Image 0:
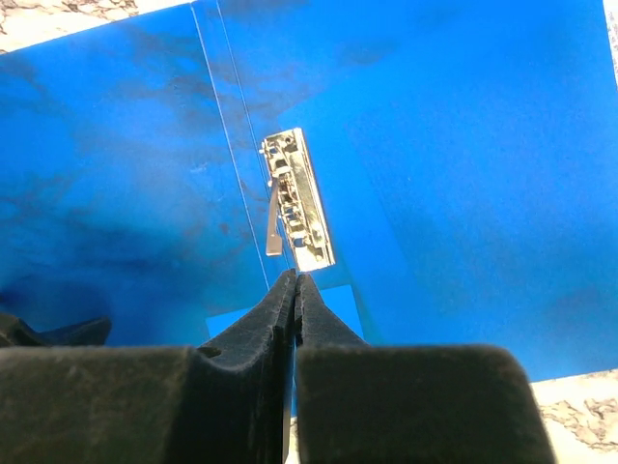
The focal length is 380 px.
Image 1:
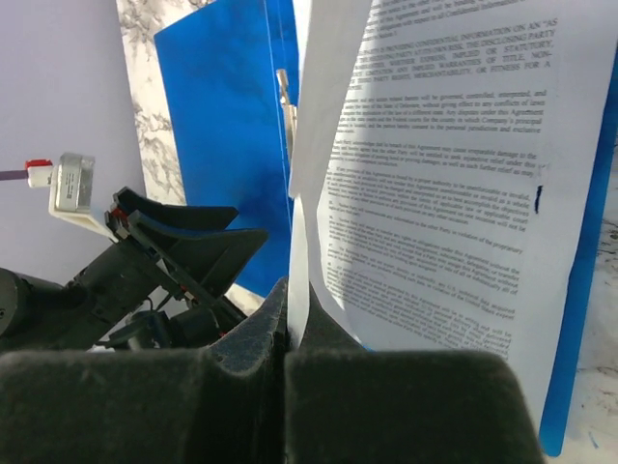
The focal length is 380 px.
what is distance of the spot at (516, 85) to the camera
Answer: 19 centimeters
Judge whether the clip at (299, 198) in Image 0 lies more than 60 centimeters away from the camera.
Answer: No
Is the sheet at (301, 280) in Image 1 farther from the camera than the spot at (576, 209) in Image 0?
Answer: No
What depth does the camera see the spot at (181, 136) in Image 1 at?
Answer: 51 centimeters
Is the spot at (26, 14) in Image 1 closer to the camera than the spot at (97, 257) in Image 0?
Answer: No
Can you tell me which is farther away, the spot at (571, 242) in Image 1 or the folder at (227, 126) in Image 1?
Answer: The folder at (227, 126) in Image 1
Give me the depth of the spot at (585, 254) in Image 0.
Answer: 27 centimeters
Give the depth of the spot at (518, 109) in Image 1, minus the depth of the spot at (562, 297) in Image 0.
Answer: -8 centimeters
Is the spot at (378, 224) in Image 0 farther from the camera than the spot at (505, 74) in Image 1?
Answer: Yes
